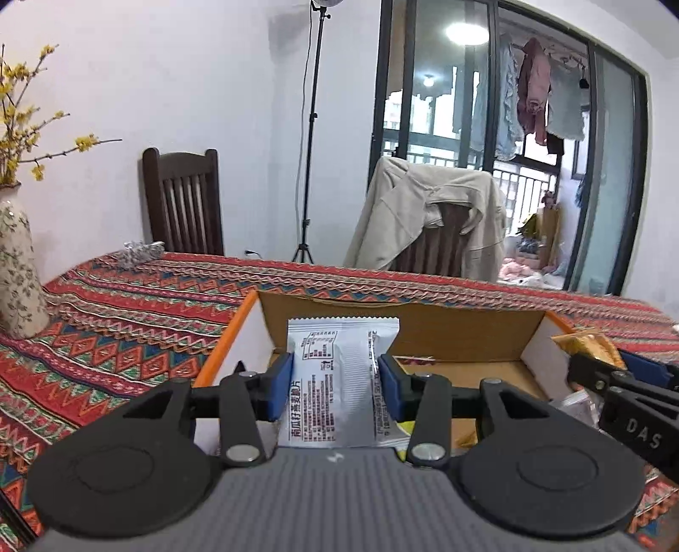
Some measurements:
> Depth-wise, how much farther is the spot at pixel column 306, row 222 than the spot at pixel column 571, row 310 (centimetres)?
By about 117.4 centimetres.
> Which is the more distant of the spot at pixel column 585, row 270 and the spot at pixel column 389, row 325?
I'd go with the spot at pixel column 585, row 270.
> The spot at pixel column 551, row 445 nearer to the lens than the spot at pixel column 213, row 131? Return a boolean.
True
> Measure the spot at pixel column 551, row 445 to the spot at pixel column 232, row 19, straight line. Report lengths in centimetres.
Around 143.5 centimetres, point to point.
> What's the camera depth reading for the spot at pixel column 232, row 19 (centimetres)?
The depth is 88.0 centimetres.
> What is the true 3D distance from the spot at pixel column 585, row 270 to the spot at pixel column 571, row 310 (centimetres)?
213.8 centimetres or so.
